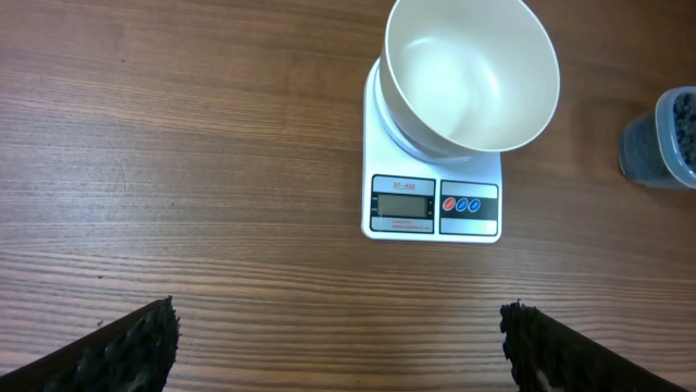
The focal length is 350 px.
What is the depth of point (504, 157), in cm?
41.0
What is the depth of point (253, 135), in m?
0.348
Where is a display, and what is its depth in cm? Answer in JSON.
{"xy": [395, 206], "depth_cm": 34.7}
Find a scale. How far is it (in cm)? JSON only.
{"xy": [431, 196], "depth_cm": 35.6}
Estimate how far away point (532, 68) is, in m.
0.337
